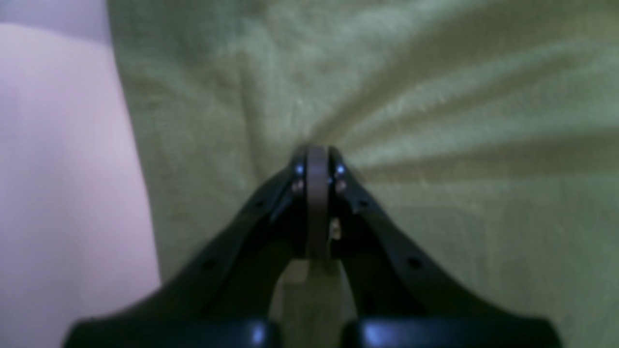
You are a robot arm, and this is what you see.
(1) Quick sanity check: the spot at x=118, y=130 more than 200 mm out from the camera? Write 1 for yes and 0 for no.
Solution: 0
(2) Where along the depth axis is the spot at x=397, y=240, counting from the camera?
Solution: About 70 mm.
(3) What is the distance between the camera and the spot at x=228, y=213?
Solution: The camera is 119 mm from the spot at x=228, y=213.
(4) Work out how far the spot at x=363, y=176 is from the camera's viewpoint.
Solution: Maybe 116 mm.
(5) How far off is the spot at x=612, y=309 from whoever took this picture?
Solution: Around 107 mm.
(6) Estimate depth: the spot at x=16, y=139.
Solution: Roughly 125 mm from the viewpoint.
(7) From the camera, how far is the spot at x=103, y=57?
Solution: The camera is 123 mm from the spot at x=103, y=57.
